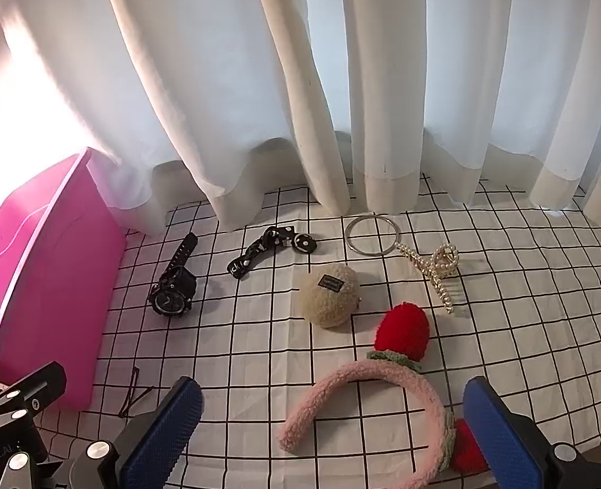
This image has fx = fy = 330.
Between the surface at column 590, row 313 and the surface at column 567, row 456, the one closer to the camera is the surface at column 567, row 456.
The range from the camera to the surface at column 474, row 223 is 0.424 m.
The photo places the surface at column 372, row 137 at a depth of 0.362 m.
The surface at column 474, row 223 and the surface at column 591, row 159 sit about 0.265 m from each other.
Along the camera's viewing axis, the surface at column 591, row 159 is 0.372 m out.
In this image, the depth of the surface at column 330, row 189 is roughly 0.429 m.
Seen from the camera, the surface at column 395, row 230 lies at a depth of 0.436 m.
